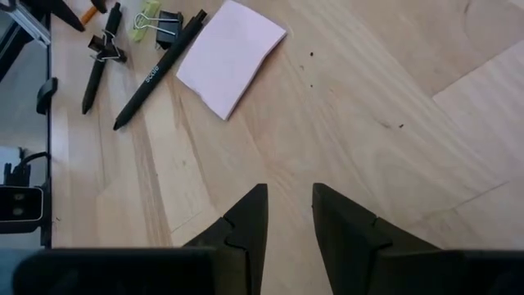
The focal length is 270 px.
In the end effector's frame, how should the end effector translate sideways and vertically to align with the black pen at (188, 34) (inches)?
left by 3in and up by 3in
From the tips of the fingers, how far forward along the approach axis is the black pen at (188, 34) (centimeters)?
~16cm
